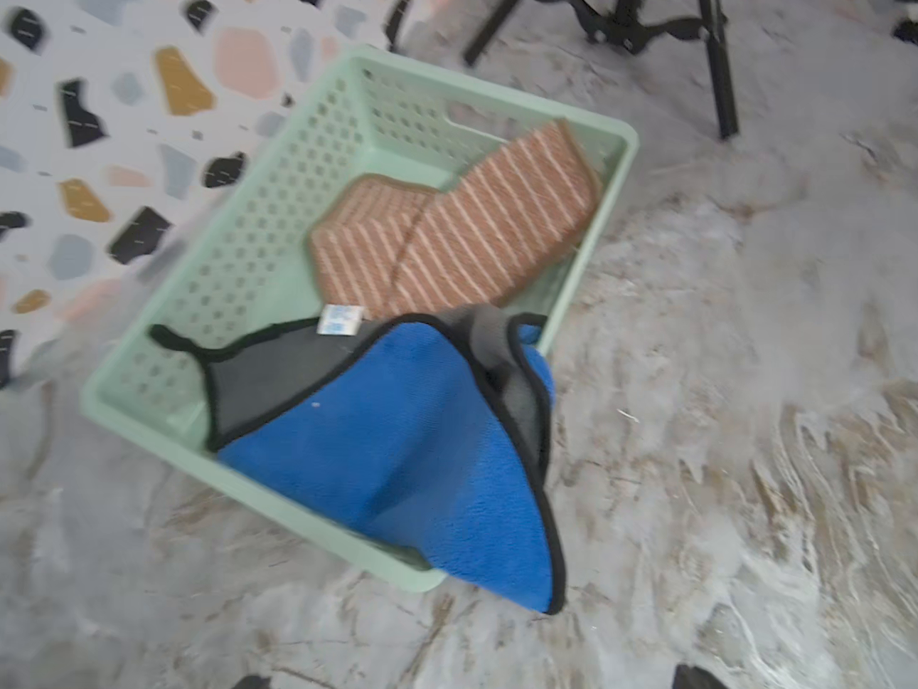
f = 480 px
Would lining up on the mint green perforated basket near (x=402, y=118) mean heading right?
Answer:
nope
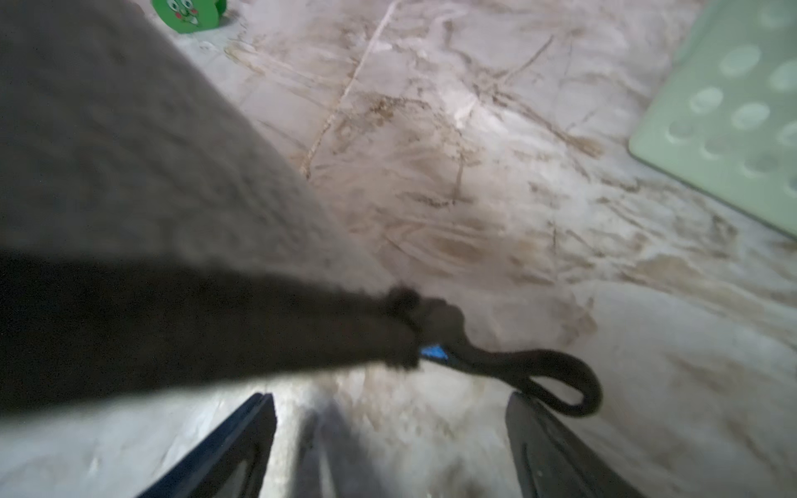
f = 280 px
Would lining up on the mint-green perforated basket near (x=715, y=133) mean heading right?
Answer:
yep
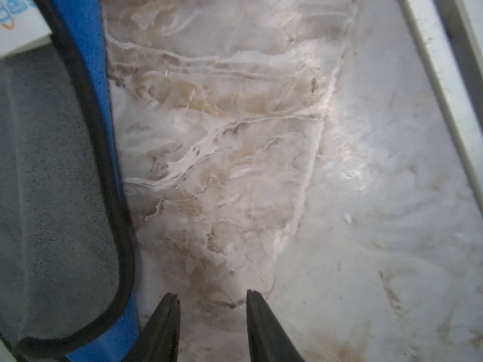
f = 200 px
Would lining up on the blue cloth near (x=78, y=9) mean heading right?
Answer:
nope
